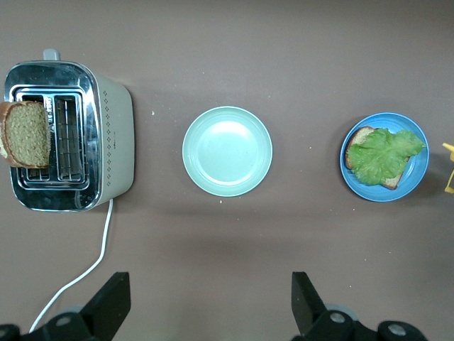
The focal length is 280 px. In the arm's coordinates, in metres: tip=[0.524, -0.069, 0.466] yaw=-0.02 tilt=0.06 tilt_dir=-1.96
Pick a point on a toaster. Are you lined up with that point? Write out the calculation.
Toaster: pixel (89, 106)
Going straight down, the gripper lands at: (229, 171)
Gap right in the image: about -0.223 m
Gap up in the image: about 0.133 m
Image right, in the arm's axes = (cos(yaw), sin(yaw)) = (cos(-0.02), sin(-0.02)) = (1.000, -0.020)
Image up, in the arm's axes = (-sin(yaw), cos(yaw)) = (0.020, 1.000)
Move = gap right * image right + gap up * image up = -0.223 * (1.000, -0.020) + 0.133 * (0.020, 1.000) = (-0.220, 0.137) m
New position = tip + move = (0.524, -0.069) + (-0.220, 0.137) = (0.304, 0.068) m
Distance to move = sqrt((-0.220)^2 + 0.137^2) = 0.259 m
Lined up (within 0.02 m)? 0.259 >= 0.02, so no
